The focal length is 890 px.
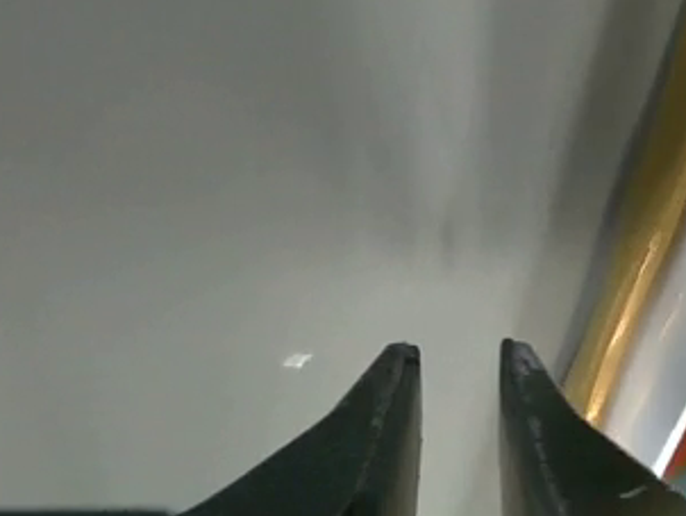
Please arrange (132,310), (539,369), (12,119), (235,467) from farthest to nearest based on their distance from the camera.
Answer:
1. (235,467)
2. (132,310)
3. (12,119)
4. (539,369)

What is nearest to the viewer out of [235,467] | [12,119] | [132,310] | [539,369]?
[539,369]

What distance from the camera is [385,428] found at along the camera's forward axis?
0.339 ft

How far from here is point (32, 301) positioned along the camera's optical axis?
0.173 m

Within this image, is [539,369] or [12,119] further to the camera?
[12,119]

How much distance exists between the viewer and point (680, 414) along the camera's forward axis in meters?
0.135

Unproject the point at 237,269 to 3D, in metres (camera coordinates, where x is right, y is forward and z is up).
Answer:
(-0.019, 0.167, -0.002)

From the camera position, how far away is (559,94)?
14.0cm

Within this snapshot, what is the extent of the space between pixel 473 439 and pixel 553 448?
10.7cm

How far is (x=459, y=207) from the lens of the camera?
0.156m

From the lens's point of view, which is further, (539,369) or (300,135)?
(300,135)

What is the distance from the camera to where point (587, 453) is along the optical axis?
9.3 centimetres

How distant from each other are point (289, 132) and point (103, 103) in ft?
0.096

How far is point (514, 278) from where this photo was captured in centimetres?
16.6

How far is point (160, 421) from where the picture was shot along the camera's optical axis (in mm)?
196

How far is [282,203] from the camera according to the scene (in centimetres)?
15.6

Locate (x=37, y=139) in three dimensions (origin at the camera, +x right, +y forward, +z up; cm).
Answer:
(-4.9, 15.0, 1.9)

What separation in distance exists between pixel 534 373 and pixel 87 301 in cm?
9.0

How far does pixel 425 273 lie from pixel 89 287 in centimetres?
6.2

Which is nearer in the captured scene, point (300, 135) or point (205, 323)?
point (300, 135)

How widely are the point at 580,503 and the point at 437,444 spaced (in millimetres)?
123

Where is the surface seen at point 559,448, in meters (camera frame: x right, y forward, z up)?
(0.024, 0.094, -0.021)

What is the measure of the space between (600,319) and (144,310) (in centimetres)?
8.9
